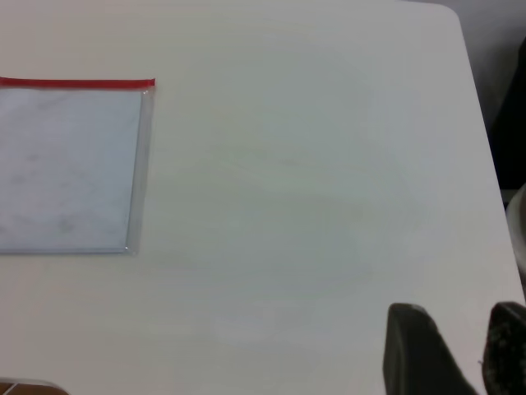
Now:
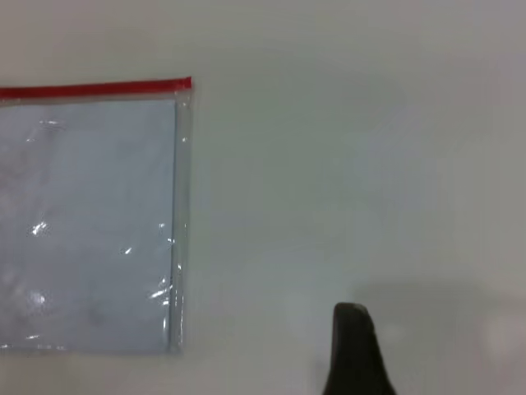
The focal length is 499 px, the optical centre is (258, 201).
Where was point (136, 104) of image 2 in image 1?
[111, 94]
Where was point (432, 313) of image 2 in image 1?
[327, 226]
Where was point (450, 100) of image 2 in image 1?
[335, 104]
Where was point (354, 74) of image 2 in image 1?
[271, 86]
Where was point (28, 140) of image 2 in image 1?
[21, 111]
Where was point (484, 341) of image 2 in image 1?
[363, 243]
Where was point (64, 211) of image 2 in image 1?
[45, 157]
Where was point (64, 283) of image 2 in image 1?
[39, 206]
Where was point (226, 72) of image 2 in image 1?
[181, 79]
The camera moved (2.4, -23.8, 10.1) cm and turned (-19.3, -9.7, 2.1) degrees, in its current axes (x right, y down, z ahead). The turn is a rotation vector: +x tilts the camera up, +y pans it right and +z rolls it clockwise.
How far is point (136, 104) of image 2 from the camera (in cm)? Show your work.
Match in image 1: (111, 94)
Lens distortion: small
Without the rotation = (111, 94) rotated by (19.3, 9.7, -2.1) degrees = (179, -91)
Shift in y = -91 − 104 = -195 px
Pixels from centre = -91 − 201 = -292 px
Depth = (focal length × move down − pixels from centre × move ahead) / shift = (499 × (-23.8) − (-292) × 10.1) / (-195) = (-11876.2 − (-2949.2)) / (-195) = -8927 / (-195) = 45.8 cm
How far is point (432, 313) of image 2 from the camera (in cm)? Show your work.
Match in image 1: (327, 226)
Lens distortion: small
Without the rotation = (327, 226) rotated by (19.3, 9.7, -2.1) degrees = (420, 46)
Shift in y = 46 − 313 = -267 px
Pixels from centre = 46 − 201 = -155 px
Depth = (focal length × move down − pixels from centre × move ahead) / shift = (499 × (-23.8) − (-155) × 10.1) / (-267) = (-11876.2 − (-1565.5)) / (-267) = -10310.7 / (-267) = 38.6 cm
